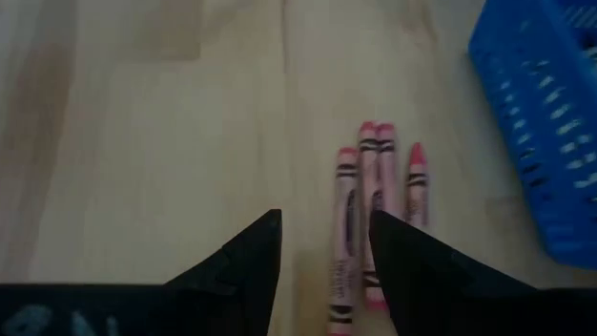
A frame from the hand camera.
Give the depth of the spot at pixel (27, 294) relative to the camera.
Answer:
3.4 cm
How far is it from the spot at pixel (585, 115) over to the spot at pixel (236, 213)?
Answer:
13.9 cm
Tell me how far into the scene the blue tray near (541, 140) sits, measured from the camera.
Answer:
13.2 cm
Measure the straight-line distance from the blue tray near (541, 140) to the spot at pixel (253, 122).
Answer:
13.1 cm
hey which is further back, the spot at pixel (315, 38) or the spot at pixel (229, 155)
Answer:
The spot at pixel (315, 38)
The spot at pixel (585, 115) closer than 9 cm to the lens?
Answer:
No
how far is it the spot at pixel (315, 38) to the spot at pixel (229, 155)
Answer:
8.6 cm
